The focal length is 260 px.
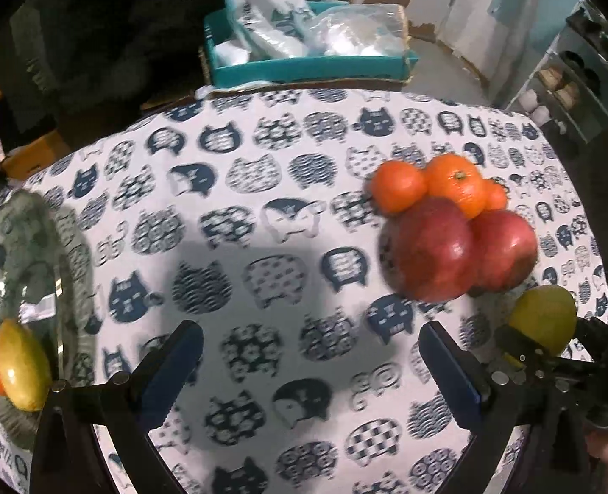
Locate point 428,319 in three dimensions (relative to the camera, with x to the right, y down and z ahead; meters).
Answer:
(0.099, 0.058, 0.185)

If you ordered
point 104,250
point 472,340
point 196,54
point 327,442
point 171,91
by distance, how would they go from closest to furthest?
1. point 327,442
2. point 104,250
3. point 472,340
4. point 196,54
5. point 171,91

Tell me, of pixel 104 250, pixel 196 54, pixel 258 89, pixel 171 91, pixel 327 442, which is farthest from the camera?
pixel 171 91

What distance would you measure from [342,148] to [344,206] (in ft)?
0.20

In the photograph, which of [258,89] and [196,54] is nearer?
[258,89]

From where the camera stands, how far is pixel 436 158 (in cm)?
19.3

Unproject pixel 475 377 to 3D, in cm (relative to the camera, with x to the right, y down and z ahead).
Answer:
(5.5, 4.2, 6.3)

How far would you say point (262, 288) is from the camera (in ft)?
0.57

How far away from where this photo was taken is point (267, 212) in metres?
0.19

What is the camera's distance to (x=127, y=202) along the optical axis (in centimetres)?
16.7

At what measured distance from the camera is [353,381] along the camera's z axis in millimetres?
161

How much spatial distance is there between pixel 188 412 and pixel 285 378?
0.07 metres

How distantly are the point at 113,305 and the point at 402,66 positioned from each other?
511 mm

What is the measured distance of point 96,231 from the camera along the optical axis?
6.53 inches

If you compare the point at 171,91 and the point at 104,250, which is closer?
the point at 104,250

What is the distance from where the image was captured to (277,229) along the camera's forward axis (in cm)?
19.0

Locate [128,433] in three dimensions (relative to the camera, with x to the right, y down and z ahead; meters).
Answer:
(-0.046, 0.048, 0.042)

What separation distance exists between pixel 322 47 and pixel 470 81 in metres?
1.32

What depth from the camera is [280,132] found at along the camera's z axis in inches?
8.52

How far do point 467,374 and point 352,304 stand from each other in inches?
4.65

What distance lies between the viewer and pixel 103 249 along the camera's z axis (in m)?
0.16

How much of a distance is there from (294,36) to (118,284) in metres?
0.44

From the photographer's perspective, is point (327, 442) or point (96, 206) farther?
point (96, 206)
